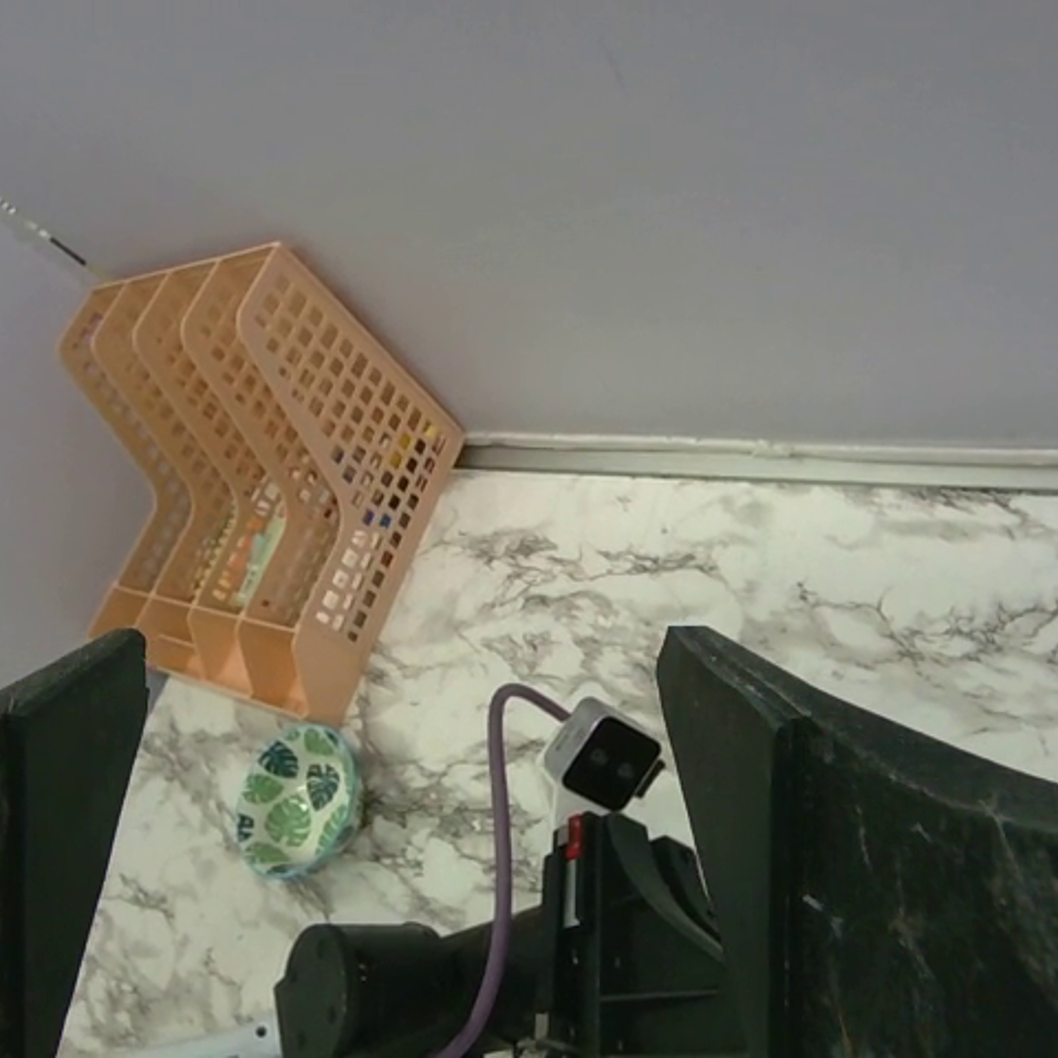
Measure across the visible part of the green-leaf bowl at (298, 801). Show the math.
Real size ≈ 11.9 cm
Edge pixels: (298, 724), (298, 873)
Apparent size = 873 - 724 = 149 px
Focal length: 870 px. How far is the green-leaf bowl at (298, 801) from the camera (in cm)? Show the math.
Distance from the camera = focal length × real size / apparent size = 870 × 11.9 / 149 = 69.5 cm
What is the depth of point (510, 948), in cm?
37.9
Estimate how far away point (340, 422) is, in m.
0.753
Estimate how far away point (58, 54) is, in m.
0.595
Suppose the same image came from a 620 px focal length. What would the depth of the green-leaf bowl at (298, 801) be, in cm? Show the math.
Distance from the camera = focal length × real size / apparent size = 620 × 11.9 / 149 = 49.5 cm
